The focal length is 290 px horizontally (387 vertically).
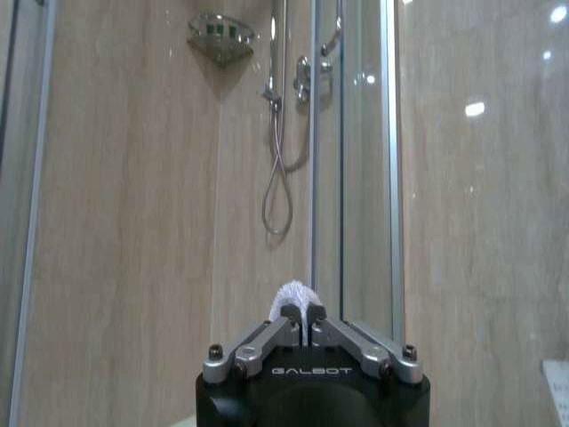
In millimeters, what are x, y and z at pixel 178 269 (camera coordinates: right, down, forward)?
(-486, 172, 1271)

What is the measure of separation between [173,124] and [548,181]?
134.1 cm

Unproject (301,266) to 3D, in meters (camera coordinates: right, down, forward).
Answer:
(0.056, 0.147, 1.168)

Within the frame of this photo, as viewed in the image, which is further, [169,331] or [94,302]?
[169,331]

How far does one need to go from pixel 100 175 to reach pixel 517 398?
1408mm

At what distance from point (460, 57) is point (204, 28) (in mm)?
1122

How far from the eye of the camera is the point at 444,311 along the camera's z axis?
0.872 m

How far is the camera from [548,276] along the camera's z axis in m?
0.742

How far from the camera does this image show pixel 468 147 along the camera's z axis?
0.877m

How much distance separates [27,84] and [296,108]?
2.921 feet

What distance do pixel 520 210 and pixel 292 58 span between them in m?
0.959

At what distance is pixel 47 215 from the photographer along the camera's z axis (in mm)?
758

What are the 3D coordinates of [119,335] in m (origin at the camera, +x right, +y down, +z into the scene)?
(-0.628, 0.329, 1.064)

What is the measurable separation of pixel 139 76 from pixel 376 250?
1.076 metres

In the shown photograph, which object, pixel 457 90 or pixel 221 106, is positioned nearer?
pixel 457 90

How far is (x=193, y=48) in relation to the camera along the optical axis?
1.413m

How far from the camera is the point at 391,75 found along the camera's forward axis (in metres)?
0.964

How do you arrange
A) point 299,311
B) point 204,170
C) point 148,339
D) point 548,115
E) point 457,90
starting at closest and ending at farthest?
1. point 299,311
2. point 548,115
3. point 457,90
4. point 148,339
5. point 204,170

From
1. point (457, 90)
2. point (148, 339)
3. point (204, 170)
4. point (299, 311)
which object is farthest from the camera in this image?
point (204, 170)

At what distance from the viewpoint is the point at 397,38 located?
1.012m

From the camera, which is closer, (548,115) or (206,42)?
(548,115)

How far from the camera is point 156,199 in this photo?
1.205m

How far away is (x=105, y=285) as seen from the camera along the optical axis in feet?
3.394
